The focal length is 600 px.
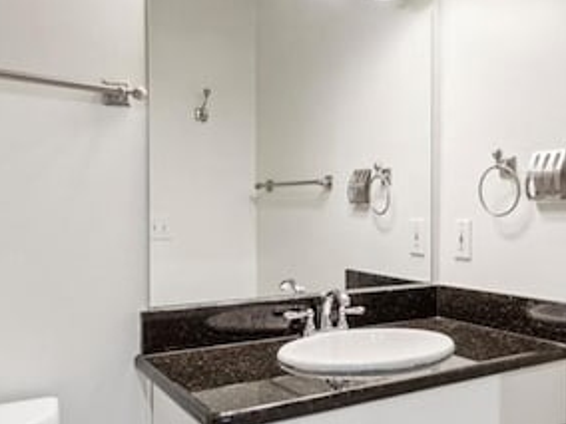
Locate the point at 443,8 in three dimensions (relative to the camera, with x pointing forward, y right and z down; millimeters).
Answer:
(1877, 519, -655)

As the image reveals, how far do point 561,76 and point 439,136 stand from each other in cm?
48

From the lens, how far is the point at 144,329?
150 centimetres

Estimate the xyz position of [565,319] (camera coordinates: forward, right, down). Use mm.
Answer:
(1417, 720, 276)

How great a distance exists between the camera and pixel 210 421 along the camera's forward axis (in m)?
1.07

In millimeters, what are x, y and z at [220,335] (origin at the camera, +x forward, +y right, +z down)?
(1585, -147, 316)

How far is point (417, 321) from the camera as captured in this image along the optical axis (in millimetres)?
1836

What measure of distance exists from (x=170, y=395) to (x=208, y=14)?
3.12 feet

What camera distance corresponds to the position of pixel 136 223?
4.95ft

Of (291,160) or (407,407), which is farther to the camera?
(291,160)

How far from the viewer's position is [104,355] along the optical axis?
57.8 inches

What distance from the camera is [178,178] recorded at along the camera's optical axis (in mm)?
1579

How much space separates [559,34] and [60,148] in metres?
1.22

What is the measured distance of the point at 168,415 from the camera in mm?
1356

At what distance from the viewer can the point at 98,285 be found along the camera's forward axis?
146 cm

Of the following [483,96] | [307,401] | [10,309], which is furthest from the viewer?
[483,96]

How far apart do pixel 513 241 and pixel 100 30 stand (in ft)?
3.81

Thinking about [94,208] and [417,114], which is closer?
[94,208]

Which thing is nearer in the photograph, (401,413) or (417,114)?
(401,413)

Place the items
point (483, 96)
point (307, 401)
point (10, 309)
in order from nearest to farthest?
point (307, 401) → point (10, 309) → point (483, 96)

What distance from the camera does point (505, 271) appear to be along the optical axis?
163 centimetres

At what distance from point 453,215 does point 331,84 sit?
0.55 meters

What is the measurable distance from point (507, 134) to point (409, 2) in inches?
23.0
